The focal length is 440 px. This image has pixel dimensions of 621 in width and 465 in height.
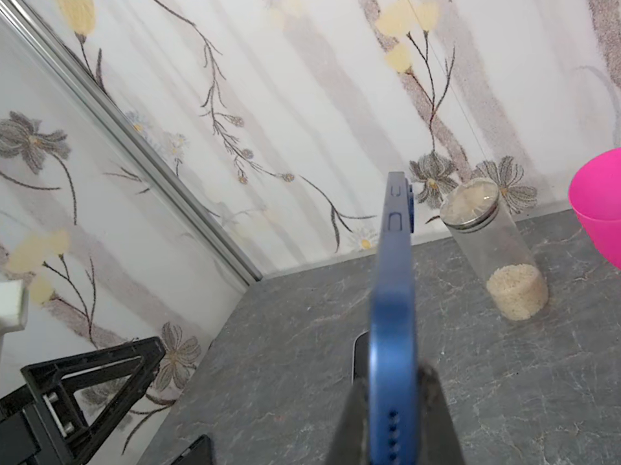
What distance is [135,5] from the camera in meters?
0.71

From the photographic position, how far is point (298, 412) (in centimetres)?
64.2

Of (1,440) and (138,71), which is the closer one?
(1,440)

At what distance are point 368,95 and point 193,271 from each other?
1.728ft

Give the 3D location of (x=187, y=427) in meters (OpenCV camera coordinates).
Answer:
(-0.180, 0.274, 0.788)

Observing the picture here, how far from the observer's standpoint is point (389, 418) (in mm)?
74

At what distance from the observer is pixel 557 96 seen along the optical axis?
512mm

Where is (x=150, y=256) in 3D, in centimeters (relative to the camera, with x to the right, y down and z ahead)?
(-28.9, 3.3, 91.5)

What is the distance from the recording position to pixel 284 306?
85.5cm

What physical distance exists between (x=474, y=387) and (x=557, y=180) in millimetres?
303

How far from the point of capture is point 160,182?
922mm

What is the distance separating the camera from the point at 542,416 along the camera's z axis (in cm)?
41.4

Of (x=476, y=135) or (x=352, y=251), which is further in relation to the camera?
(x=352, y=251)

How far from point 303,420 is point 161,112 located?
0.55m

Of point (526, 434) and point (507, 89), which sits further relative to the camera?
point (507, 89)

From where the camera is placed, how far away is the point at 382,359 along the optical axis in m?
0.08

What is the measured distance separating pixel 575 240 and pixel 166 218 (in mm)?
747

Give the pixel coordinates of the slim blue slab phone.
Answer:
(394, 267)
